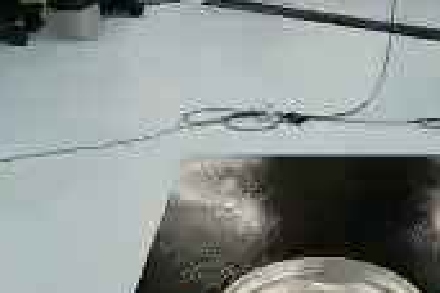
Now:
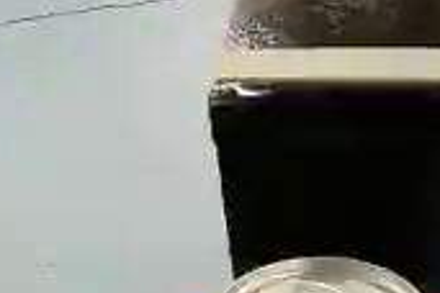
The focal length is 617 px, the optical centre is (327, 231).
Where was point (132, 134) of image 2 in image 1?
out of view
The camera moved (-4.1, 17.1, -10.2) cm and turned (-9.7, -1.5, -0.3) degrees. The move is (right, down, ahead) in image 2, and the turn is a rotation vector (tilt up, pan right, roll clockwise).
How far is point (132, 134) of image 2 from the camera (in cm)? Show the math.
Match in image 1: out of view, so can't triangulate
Estimated depth: about 183.1 cm
